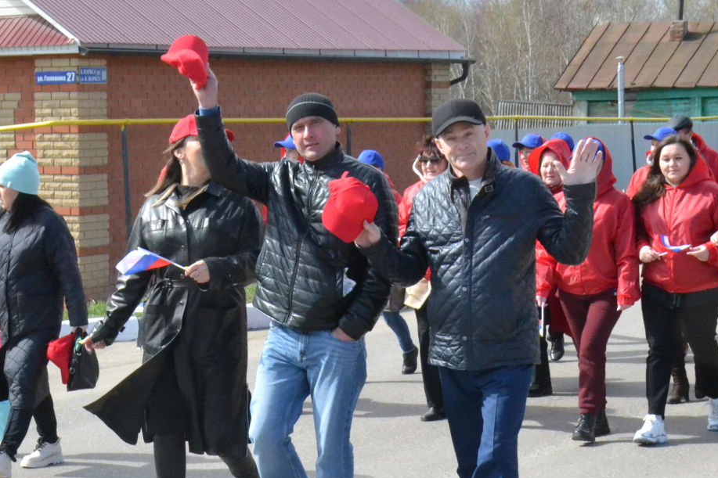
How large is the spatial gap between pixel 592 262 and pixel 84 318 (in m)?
2.96

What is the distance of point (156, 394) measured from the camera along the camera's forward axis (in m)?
5.76

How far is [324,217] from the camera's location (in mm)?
5144

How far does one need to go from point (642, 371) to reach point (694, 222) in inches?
111

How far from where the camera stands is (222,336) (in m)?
5.79

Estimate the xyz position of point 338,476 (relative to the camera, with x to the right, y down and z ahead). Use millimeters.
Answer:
(-83, 945, 5601)

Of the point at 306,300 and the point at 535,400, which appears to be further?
the point at 535,400

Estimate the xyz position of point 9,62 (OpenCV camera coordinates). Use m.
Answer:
(-4.56, -2.31, 17.99)

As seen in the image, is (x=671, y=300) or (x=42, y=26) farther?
(x=42, y=26)

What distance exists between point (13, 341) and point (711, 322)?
13.0 feet

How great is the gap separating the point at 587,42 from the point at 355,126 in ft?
74.9

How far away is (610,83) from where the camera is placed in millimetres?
41767

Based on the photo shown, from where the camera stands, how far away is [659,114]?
42.3 meters

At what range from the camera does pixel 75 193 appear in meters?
17.2

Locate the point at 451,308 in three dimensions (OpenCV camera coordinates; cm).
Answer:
(35, 26, 536)

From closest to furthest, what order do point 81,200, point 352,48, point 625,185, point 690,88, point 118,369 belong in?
point 118,369 → point 81,200 → point 352,48 → point 625,185 → point 690,88

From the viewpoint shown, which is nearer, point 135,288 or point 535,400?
point 135,288

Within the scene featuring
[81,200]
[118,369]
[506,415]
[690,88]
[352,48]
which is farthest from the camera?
[690,88]

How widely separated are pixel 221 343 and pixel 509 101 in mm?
70647

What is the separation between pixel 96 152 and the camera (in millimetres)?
17447

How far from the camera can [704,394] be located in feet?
28.1

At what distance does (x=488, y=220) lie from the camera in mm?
5351

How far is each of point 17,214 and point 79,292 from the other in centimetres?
54
